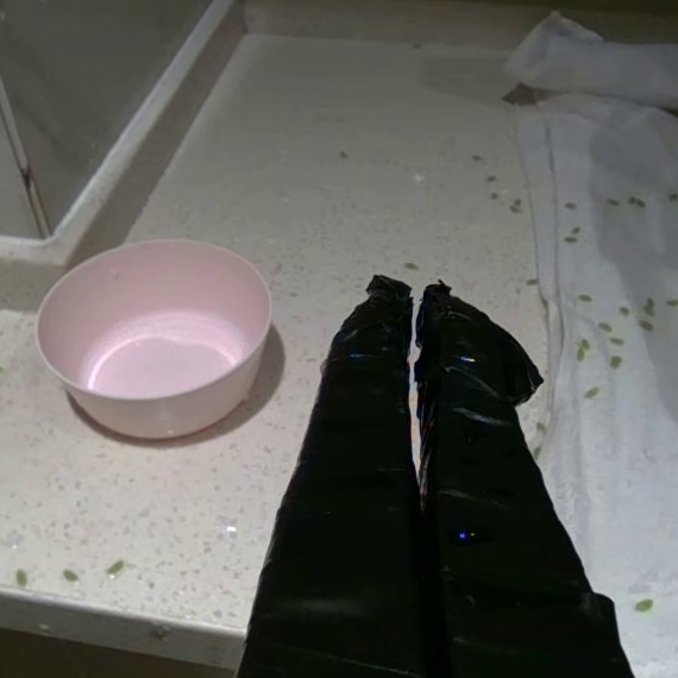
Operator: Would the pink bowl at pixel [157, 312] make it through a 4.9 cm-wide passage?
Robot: no
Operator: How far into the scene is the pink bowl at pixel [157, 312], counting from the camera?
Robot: 44.5 cm
